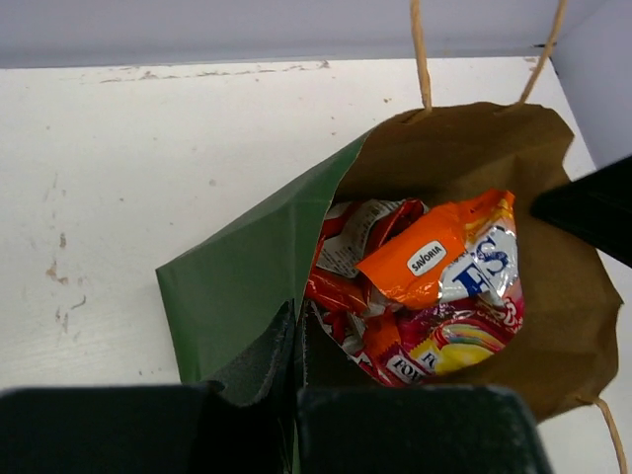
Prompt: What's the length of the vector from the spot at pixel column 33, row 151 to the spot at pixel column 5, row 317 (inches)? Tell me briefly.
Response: Roughly 6.7 inches in a straight line.

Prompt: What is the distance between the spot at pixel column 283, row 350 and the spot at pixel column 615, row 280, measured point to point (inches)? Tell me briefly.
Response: Close to 27.3 inches.

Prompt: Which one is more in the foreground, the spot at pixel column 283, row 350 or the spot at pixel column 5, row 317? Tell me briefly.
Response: The spot at pixel column 283, row 350.

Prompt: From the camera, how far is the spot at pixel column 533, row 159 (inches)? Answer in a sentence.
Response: I'd estimate 8.8 inches.

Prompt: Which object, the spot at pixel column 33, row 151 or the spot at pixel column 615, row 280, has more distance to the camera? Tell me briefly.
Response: Looks like the spot at pixel column 615, row 280.

